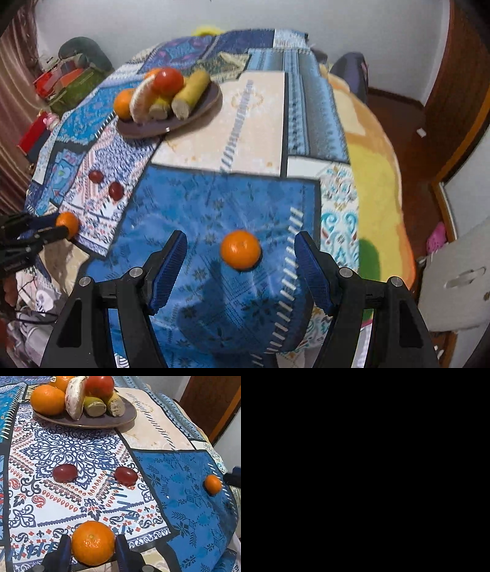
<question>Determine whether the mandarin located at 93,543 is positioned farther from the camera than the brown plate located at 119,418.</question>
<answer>no</answer>
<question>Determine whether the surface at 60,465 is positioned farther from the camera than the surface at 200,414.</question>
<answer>no</answer>
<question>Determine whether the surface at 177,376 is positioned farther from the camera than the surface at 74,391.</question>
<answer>yes</answer>
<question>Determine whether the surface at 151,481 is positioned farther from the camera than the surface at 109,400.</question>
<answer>no</answer>
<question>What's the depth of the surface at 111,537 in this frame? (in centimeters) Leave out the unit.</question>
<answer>11.5</answer>
